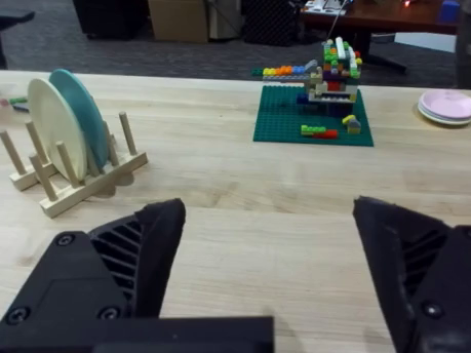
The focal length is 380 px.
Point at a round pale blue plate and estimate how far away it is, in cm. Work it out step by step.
Pixel: (63, 80)
Edge pixels: (59, 69), (108, 155)
Size in pixels = √((108 − 59)² + (155 − 69)²) = 99 px
Actual size ≈ 10.0 cm
Distance from the camera = focal length × actual size / size in pixels = 380 × 10.0 / 99 = 38.4 cm
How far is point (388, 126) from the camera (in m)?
0.54
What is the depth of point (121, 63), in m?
2.84
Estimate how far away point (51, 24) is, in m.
3.51
